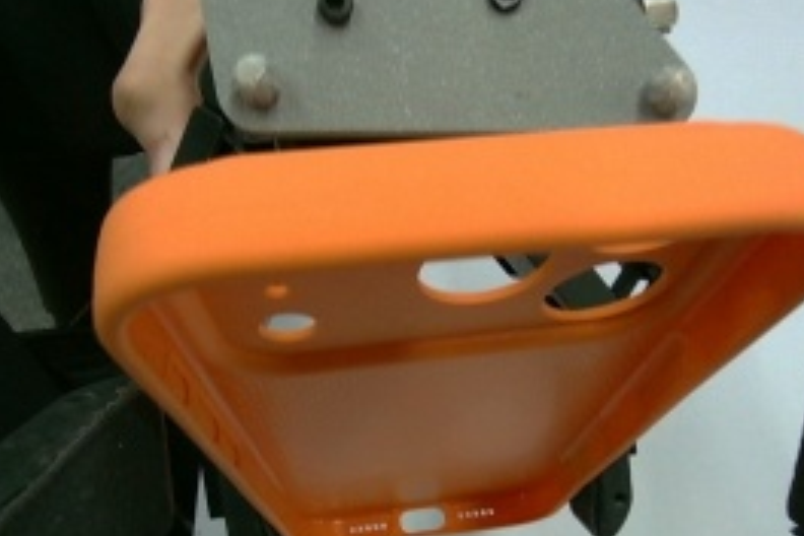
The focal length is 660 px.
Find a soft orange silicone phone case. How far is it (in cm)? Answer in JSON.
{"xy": [409, 406], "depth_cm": 9.9}
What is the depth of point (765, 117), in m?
0.407
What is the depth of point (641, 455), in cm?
26.8
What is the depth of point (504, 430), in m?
0.123
